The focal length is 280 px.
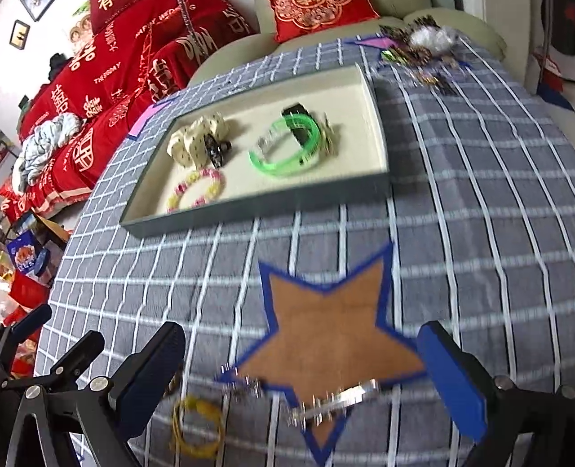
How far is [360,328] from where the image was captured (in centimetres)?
17.0

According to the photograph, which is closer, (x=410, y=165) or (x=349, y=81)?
(x=410, y=165)

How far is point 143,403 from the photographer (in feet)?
0.22

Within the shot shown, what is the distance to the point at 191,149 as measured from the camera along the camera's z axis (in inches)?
12.30

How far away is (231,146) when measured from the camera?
32.2 cm

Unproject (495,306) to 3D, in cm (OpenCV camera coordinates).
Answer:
(13.8, 4.7, 14.1)

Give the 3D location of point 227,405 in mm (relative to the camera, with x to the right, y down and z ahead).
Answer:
(-46, 124, 170)

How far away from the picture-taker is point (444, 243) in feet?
0.59

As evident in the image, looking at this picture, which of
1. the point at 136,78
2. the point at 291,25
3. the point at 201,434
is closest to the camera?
the point at 201,434

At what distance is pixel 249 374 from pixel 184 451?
0.09m

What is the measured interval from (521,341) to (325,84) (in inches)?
14.08

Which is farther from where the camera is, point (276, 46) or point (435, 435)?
point (276, 46)

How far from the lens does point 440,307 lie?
157mm

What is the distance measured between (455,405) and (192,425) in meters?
0.19

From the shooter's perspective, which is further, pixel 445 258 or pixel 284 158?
pixel 284 158

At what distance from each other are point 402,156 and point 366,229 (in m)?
0.09

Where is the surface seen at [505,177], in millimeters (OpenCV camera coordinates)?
(193, -53, 186)

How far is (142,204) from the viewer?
0.32m

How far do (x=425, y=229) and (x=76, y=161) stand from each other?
1779 mm

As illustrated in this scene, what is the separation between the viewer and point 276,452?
0.462ft

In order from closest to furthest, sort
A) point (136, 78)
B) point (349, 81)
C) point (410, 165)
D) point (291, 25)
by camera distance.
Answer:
point (410, 165) → point (349, 81) → point (291, 25) → point (136, 78)

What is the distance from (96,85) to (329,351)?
7.209ft

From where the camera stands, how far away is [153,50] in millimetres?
874
